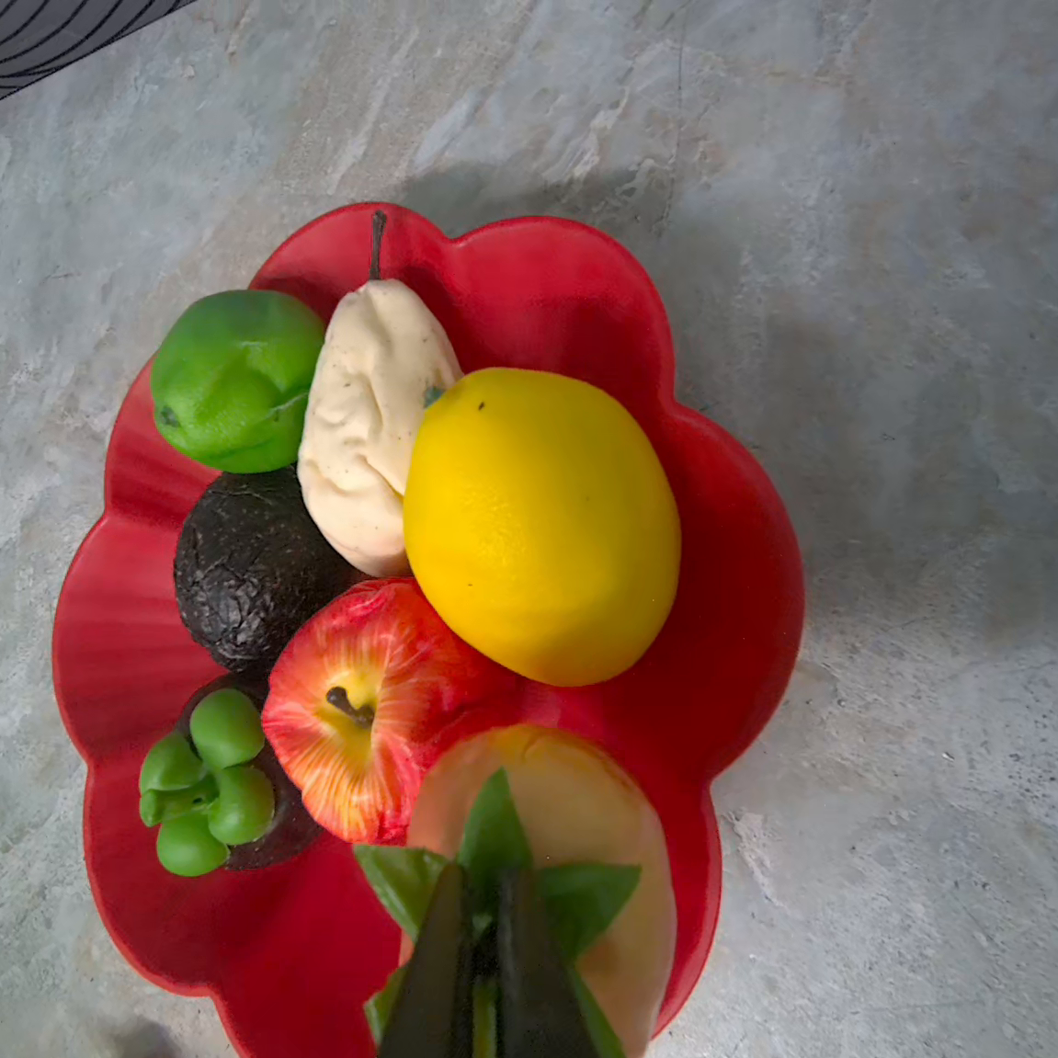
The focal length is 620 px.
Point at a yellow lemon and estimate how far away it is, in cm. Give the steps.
Location: (544, 538)
Edge pixels: (516, 671), (570, 378)
Apparent size = √((570 − 516)² + (671 − 378)²) = 298 px
Actual size ≈ 6.9 cm
Depth = focal length × actual size / apparent size = 620 × 6.9 / 298 = 14.4 cm
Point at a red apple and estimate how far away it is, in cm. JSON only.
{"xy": [379, 676], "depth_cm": 16.2}
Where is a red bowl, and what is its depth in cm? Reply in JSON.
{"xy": [281, 939], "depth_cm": 20.0}
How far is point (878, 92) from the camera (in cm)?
19.7
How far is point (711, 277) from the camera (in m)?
0.209
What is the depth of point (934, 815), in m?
0.165
